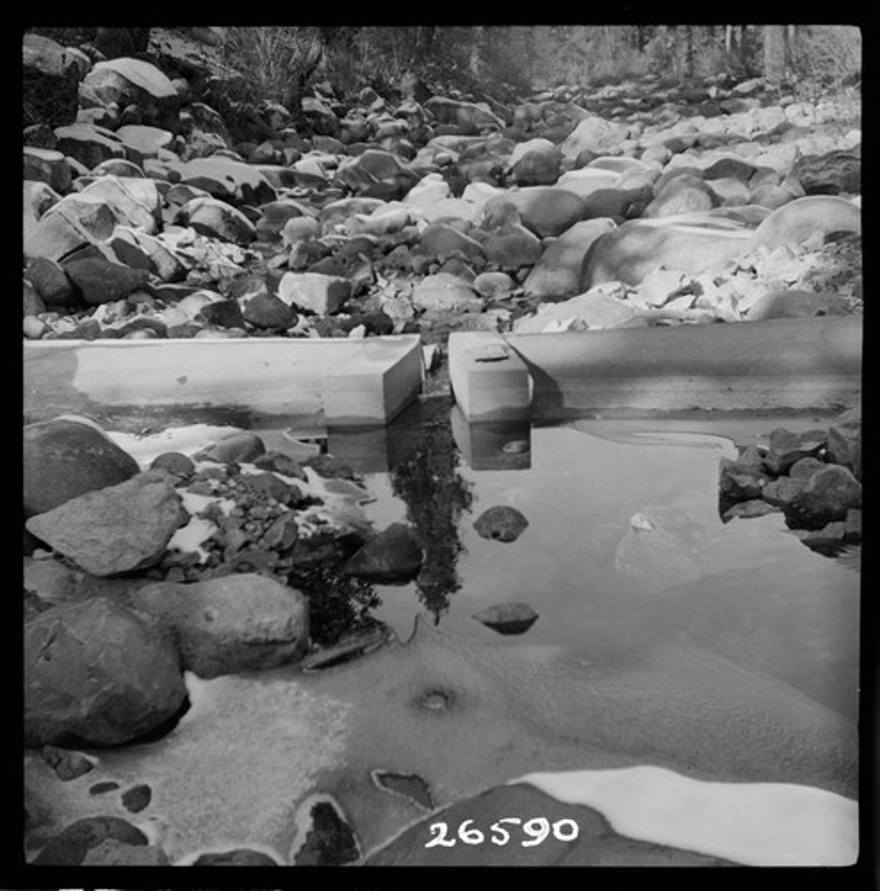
Can you tell how far the submerged rock at 88,840 is from the camera? Give it in m.
Approximately 3.47m.
